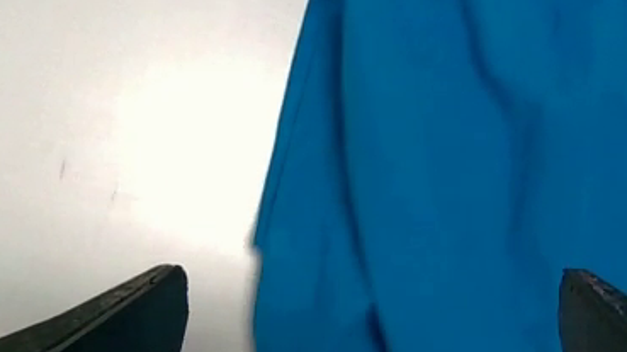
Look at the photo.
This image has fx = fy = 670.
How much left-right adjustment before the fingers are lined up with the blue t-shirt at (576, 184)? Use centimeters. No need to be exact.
11 centimeters right.
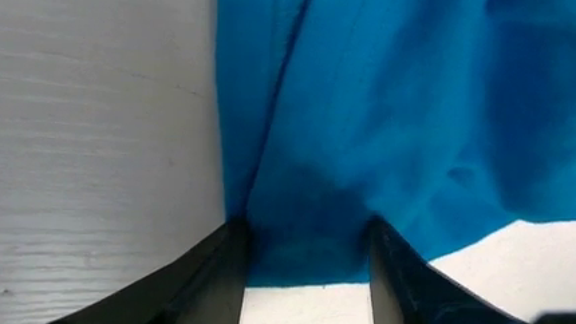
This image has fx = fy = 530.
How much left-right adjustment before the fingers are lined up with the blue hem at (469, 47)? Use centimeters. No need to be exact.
4 centimeters right.
